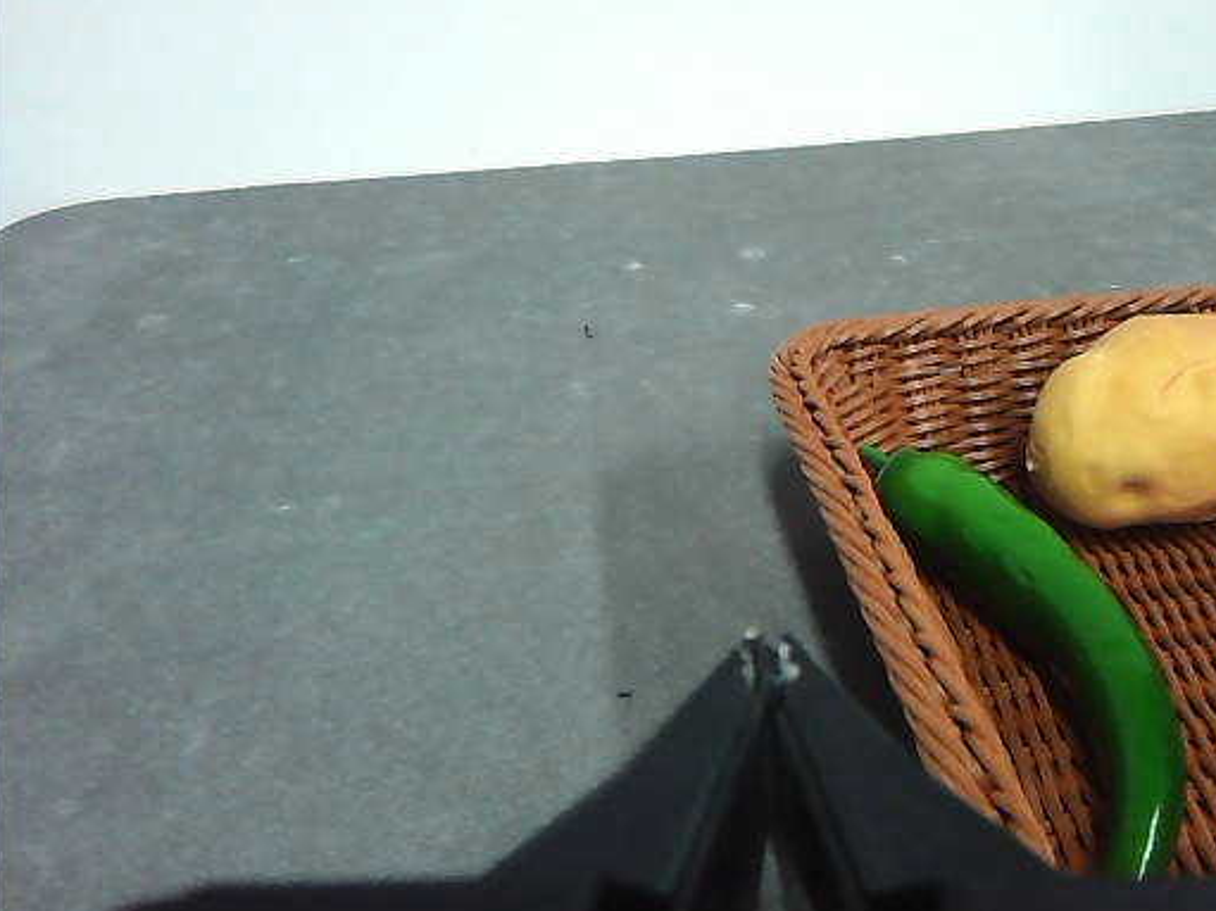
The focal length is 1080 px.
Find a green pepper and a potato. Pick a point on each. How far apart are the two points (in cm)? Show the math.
Green pepper: pixel (964, 524), depth: about 30.2 cm
Potato: pixel (1181, 415), depth: about 30.7 cm
Gap in the image plane: about 6.9 cm
Depth gap = 30.7 - 30.2 = 0.5 cm
Distance = sqrt(gap in the image plane^2 + depth gap^2) = sqrt(6.9^2 + 0.5^2) = 6.9 cm
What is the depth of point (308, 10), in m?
0.657
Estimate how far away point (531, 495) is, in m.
0.389
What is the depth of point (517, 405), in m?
0.448
